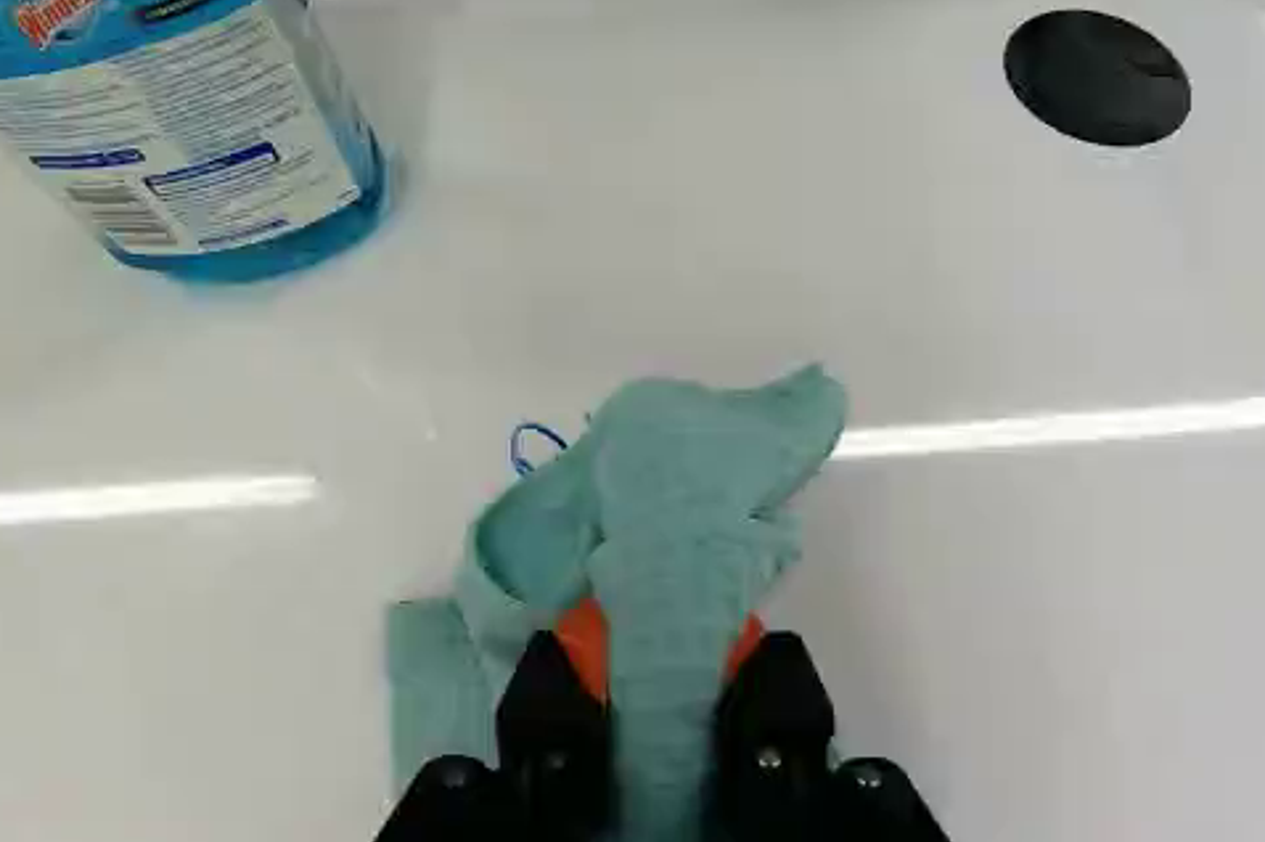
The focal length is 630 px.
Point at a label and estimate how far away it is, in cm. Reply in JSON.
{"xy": [136, 70], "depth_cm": 18.0}
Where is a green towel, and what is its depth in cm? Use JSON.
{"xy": [660, 520], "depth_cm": 13.7}
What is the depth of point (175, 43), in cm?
17.9
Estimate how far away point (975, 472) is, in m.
0.24
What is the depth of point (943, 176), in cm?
28.2
